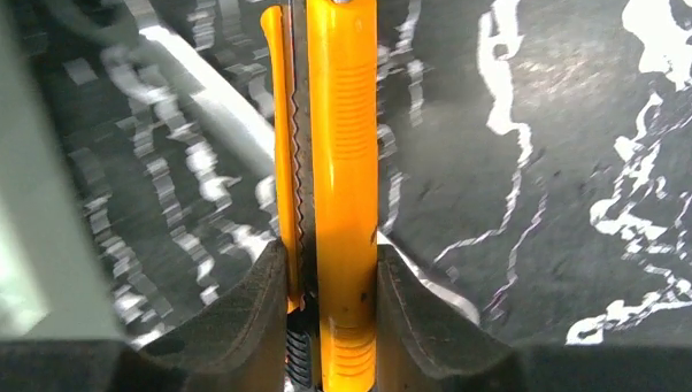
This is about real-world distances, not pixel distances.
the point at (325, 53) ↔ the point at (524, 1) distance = 9 centimetres.
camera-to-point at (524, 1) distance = 16 centimetres.
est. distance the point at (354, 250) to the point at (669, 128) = 13 centimetres.
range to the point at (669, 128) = 18 centimetres.
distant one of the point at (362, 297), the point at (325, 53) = The point at (362, 297).
